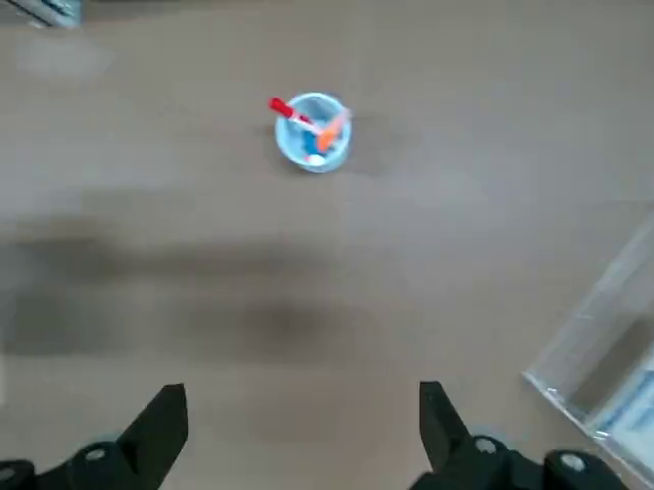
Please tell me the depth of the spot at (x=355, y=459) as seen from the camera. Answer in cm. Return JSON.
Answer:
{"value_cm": 61.3}
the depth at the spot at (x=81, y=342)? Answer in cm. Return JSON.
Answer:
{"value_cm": 64.8}
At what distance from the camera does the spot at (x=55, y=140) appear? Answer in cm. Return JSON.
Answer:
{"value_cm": 63.2}
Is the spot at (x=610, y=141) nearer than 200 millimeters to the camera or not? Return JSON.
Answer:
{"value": false}
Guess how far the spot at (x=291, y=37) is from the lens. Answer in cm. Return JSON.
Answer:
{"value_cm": 58.3}
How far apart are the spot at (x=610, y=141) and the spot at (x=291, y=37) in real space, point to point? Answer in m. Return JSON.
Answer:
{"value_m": 0.477}
